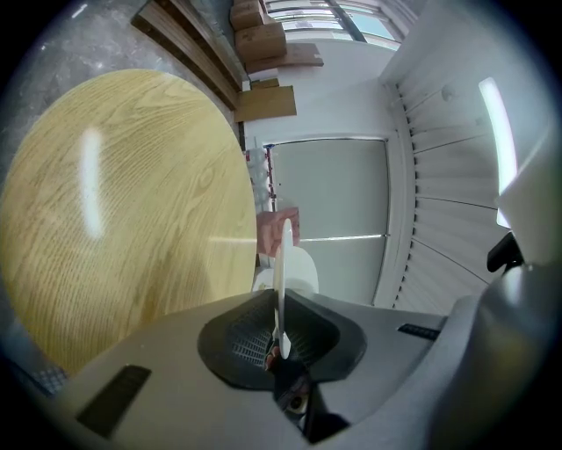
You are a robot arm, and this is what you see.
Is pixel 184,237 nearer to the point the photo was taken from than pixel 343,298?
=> yes
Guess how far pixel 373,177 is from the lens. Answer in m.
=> 1.89 meters
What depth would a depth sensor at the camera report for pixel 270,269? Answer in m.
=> 2.08 meters
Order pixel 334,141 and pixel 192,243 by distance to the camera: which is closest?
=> pixel 192,243
